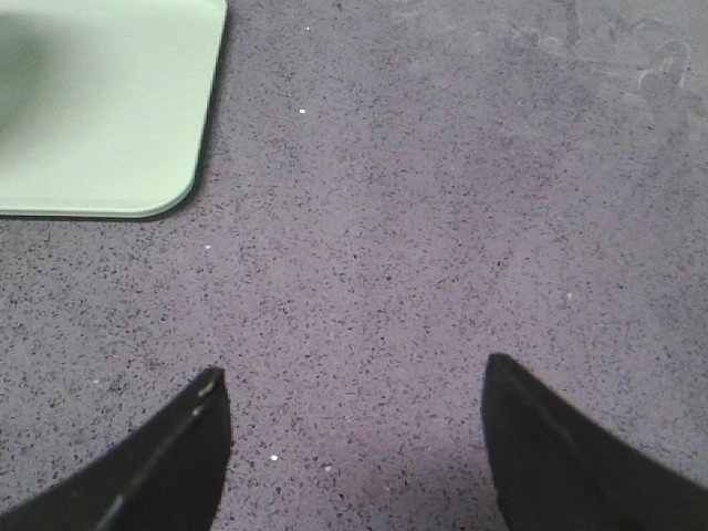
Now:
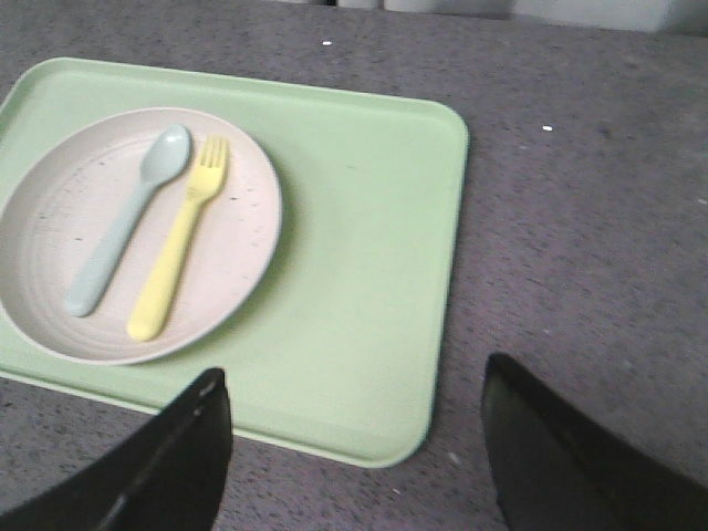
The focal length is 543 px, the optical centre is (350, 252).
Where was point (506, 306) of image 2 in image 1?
[265, 114]
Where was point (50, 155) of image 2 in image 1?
out of view
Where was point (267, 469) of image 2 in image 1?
[53, 242]
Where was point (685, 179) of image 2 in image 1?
[397, 29]
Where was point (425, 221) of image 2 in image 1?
[194, 66]
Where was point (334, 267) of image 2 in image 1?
[113, 101]
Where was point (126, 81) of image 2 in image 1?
out of view
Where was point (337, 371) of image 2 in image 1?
[119, 168]
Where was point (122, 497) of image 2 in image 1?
on the gripper
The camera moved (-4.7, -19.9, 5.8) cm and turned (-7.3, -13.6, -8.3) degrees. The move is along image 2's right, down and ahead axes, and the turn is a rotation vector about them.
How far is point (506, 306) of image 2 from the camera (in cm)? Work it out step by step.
In image 1: (265, 114)
Lens distortion: small
Corrected for the turn = (265, 114) rotated by (7.3, 13.6, 8.3) degrees = (420, 36)
Parallax in y = 36 - 306 = -270 px
Pixels from centre = 36 - 252 = -216 px
Depth = (focal length × move down - pixels from centre × move ahead) / parallax = (543 × (-19.9) - (-216) × 5.8) / (-270) = (-10805.7 - (-1252.8)) / (-270) = -9552.9 / (-270) = 35.4 cm
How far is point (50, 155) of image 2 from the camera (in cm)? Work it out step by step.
In image 1: out of view, so can't triangulate
Depth ≈ 40.6 cm
